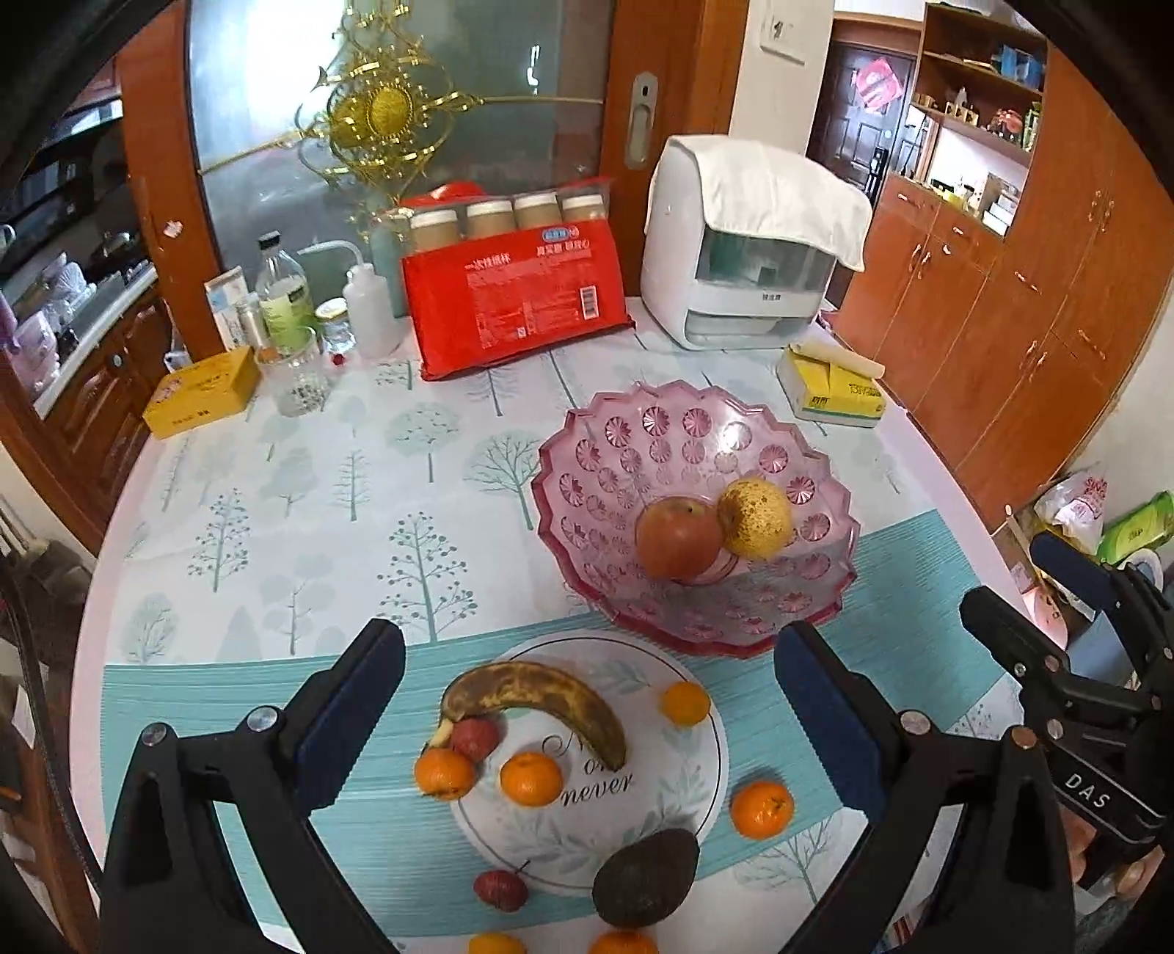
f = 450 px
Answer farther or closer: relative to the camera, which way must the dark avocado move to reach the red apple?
farther

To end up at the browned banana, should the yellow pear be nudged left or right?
left

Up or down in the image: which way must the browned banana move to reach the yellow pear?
up

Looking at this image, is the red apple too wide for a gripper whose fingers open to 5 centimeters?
yep

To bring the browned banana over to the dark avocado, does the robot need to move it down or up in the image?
down

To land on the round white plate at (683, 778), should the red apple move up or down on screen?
down

